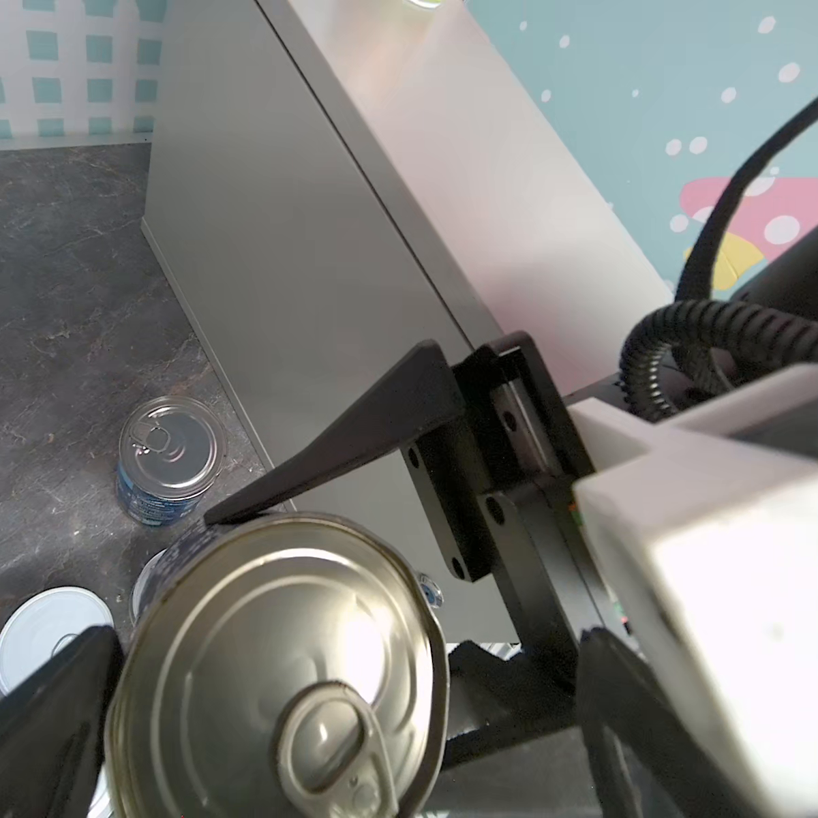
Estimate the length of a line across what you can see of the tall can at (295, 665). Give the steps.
Real span ≈ 7.2 cm
Edge pixels: (124, 665), (446, 665)
Span in the image = 446 − 124 = 322 px
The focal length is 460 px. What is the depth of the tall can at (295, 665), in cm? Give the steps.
Depth = focal length × real span ÷ span in the image = 460 × 7.2 ÷ 322 = 10.3 cm
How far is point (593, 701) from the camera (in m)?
0.09
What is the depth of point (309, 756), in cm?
9.6
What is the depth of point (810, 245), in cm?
13.1
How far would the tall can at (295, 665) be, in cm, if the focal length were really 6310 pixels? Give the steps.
Depth = focal length × real span ÷ span in the image = 6310 × 7.2 ÷ 322 = 141.1 cm
